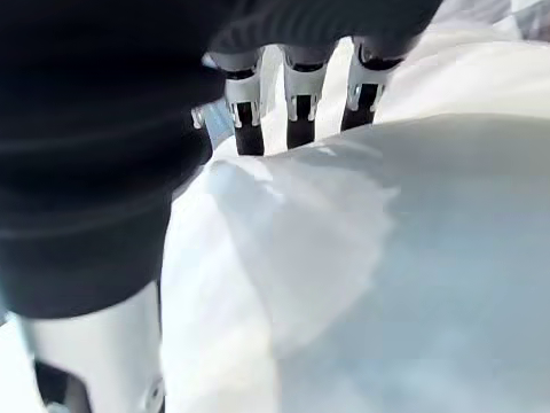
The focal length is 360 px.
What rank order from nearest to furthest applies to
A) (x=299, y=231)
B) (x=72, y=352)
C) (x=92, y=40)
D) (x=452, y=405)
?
1. (x=92, y=40)
2. (x=72, y=352)
3. (x=452, y=405)
4. (x=299, y=231)

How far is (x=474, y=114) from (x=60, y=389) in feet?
0.512

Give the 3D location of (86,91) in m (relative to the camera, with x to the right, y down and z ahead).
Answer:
(-0.025, -0.015, 0.047)

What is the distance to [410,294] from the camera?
0.384 feet

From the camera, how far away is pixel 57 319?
0.066 metres

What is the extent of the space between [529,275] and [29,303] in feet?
0.407

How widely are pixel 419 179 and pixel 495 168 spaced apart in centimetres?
2.3

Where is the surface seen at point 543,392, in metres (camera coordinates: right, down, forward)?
(0.065, 0.045, 0.091)

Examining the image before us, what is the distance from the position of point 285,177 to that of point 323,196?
0.069 feet

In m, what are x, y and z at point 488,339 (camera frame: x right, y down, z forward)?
(0.058, 0.036, 0.102)

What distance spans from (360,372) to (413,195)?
6.1cm

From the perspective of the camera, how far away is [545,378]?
9.2 cm

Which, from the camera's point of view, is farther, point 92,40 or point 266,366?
point 266,366

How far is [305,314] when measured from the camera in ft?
0.419

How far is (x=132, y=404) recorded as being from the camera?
8.4cm

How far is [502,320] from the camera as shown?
0.103 meters

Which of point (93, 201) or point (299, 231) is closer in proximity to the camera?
point (93, 201)

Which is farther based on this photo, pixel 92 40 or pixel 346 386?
pixel 346 386

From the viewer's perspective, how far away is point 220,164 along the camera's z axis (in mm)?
180

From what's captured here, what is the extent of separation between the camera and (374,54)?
138mm

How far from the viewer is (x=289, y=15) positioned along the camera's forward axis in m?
0.073

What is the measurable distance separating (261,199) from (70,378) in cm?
10.0

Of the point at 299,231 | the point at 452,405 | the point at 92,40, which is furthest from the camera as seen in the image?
the point at 299,231
